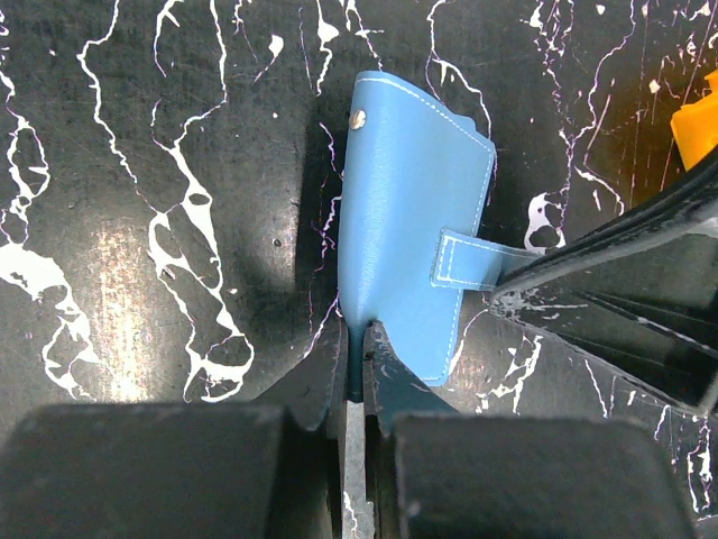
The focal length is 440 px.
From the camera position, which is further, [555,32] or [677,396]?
[555,32]

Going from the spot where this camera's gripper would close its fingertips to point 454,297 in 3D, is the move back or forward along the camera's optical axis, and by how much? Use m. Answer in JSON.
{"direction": "forward", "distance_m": 0.035}

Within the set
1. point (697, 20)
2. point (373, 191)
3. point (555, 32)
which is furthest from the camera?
point (697, 20)

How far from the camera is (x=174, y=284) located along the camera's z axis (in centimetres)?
16.8

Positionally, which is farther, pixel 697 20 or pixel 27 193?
pixel 697 20

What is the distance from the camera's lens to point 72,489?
3.1cm

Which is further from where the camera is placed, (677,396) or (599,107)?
(599,107)

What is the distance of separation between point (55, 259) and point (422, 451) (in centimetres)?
16.8

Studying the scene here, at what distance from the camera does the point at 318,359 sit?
0.342 ft

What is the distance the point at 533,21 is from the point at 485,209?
0.286ft

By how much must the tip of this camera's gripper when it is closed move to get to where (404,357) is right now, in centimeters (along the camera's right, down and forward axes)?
(1.8, 1.2, 1.6)

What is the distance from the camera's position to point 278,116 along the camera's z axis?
0.558 ft

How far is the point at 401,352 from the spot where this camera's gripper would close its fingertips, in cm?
2.5

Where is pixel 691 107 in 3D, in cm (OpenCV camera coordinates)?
(14.8, -7.5, 19.4)

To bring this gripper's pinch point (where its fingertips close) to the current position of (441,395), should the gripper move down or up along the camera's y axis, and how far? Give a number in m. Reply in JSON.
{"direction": "down", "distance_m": 0.039}

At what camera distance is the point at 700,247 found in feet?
0.432

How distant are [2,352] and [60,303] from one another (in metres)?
0.025

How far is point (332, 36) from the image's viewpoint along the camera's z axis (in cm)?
17.2

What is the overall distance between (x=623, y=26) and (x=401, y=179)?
159mm

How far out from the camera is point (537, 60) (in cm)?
19.9

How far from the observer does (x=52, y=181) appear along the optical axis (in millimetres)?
152

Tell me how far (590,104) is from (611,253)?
0.104 meters

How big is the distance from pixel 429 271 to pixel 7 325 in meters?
0.153

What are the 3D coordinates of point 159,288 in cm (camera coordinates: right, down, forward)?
(-7.7, 0.5, 16.6)

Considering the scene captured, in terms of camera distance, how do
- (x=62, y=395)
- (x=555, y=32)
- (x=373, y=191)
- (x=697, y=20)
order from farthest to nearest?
(x=697, y=20)
(x=555, y=32)
(x=62, y=395)
(x=373, y=191)

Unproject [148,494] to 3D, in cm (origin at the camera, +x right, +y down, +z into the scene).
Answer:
(-1.5, 1.5, 3.0)

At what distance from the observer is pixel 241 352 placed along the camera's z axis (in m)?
0.178
